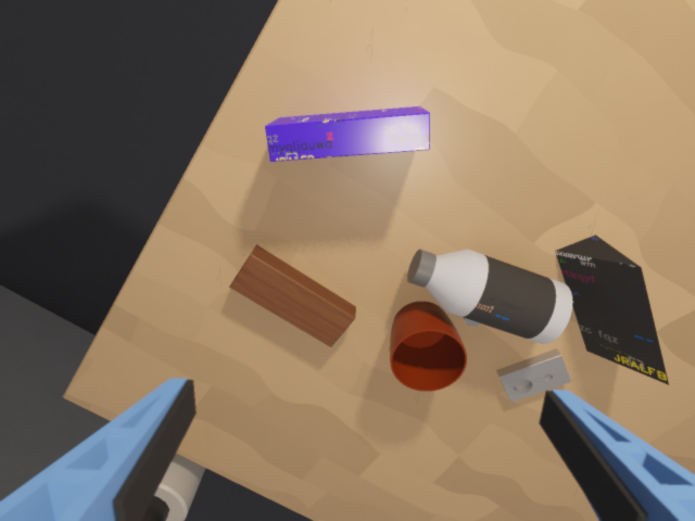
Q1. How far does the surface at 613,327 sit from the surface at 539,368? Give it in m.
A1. 0.080 metres

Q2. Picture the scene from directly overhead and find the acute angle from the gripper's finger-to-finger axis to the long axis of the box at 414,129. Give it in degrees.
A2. 7°

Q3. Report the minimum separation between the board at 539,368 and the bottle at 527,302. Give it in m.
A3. 0.047 metres

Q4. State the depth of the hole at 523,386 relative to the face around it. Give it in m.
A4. 0.007 metres

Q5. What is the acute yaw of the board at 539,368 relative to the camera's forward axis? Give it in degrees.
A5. 58°

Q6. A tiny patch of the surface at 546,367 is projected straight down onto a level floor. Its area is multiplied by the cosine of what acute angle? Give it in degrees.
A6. 1°

